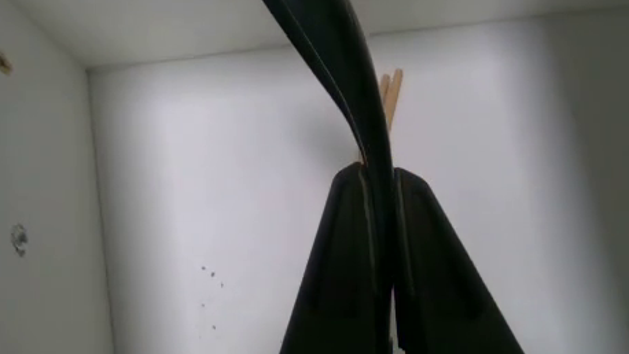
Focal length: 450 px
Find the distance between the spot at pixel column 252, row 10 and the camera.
I'd say 204 millimeters.
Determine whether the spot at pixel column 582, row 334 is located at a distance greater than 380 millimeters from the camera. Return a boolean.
false
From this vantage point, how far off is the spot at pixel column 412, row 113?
Approximately 236 millimeters.
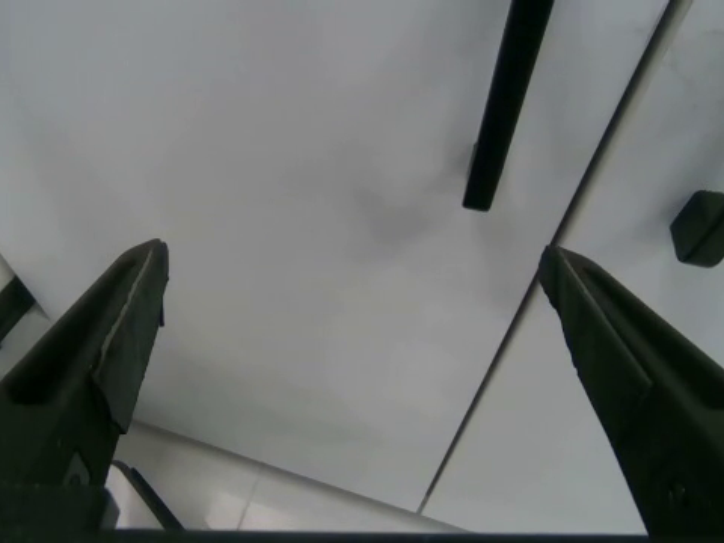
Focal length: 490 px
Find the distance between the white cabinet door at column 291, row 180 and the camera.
I'd say 250 millimeters.
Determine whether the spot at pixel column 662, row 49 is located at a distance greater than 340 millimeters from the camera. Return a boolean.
false
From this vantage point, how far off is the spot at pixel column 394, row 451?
Approximately 463 millimeters.
